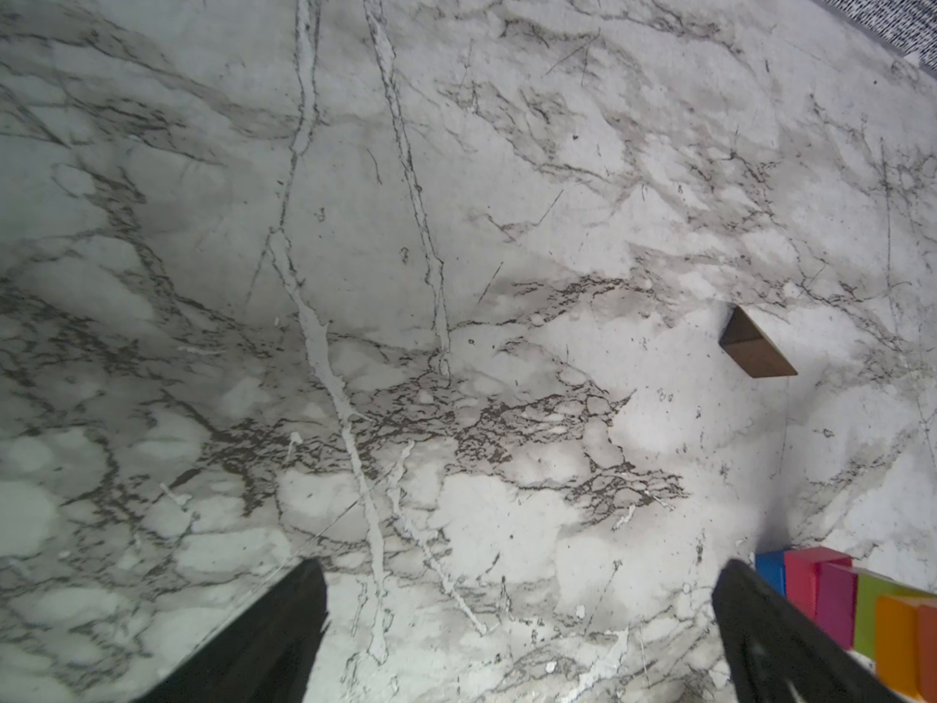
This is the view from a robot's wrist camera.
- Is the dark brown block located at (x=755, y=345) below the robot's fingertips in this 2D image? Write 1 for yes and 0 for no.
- 0.
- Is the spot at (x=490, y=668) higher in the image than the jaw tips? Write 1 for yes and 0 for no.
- 0.
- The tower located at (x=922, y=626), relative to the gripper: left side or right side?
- Confirmed: right.
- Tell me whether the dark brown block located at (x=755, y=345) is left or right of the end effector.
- Right, I think.
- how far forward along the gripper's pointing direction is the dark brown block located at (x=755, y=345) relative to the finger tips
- It's 122 mm.
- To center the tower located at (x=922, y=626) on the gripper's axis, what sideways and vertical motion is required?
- The gripper should go 144 mm right and 57 mm down.
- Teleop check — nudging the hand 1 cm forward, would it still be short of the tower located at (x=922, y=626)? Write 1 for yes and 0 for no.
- 1
